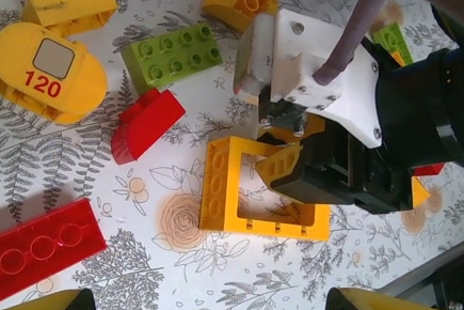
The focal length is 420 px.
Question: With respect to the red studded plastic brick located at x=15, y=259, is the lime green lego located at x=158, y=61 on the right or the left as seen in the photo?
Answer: Right.

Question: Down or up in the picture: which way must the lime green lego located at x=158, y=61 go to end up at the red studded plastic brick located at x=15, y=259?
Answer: Down.

